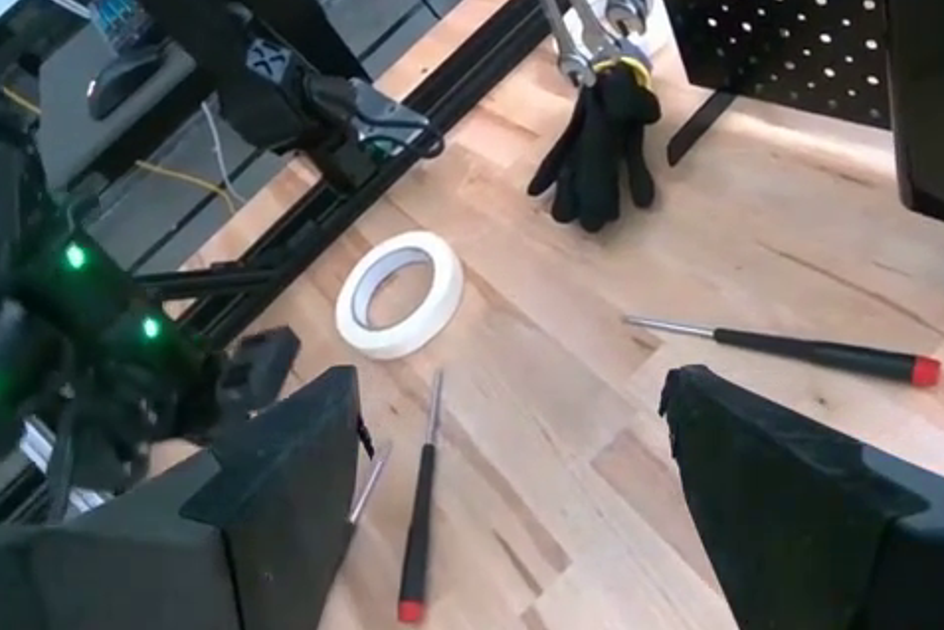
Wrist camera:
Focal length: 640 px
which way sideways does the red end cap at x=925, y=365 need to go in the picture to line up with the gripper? left
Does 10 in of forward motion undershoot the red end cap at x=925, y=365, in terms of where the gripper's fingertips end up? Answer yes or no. No.
